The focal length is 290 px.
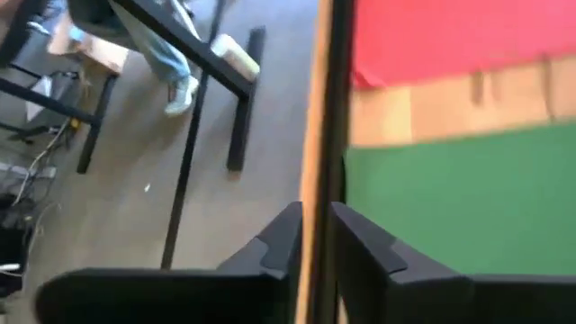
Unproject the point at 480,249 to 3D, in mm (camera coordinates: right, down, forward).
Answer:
(126, 57, 192)

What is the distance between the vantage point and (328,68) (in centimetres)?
27.8

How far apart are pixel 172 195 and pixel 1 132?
185.9 cm

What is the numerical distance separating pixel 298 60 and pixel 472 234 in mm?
1216

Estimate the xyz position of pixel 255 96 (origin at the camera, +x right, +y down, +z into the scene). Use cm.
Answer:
(-16.6, -31.8, 136.2)

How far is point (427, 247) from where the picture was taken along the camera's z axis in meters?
0.21

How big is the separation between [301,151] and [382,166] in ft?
3.03

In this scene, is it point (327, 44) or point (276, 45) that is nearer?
point (327, 44)

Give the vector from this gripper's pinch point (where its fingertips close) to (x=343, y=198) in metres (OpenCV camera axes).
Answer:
(0.035, 0.009, 0.139)

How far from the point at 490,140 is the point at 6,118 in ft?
10.46

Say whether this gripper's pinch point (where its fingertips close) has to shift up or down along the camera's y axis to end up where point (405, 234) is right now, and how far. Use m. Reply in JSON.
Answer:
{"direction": "down", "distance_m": 0.033}

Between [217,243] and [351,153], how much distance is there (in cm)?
110.3

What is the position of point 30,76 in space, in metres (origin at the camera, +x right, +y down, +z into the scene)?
(-2.091, -0.706, 2.315)

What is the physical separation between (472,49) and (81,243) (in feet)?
7.01

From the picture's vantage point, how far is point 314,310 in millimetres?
221

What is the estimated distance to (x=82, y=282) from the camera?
3.4cm

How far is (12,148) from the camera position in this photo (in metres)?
2.27

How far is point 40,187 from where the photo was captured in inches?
86.52

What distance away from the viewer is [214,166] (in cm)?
136.9

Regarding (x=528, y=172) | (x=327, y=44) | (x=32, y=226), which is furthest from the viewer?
(x=32, y=226)

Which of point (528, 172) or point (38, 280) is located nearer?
point (528, 172)

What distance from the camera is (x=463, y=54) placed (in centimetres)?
23.3

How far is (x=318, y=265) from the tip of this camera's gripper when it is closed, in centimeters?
13.3

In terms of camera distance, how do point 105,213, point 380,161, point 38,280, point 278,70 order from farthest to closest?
point 38,280, point 105,213, point 278,70, point 380,161

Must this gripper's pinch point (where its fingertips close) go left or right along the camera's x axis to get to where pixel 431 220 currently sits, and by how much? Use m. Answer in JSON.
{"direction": "right", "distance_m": 0.092}

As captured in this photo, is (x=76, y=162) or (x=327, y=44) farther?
(x=76, y=162)

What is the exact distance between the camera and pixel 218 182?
52.45 inches
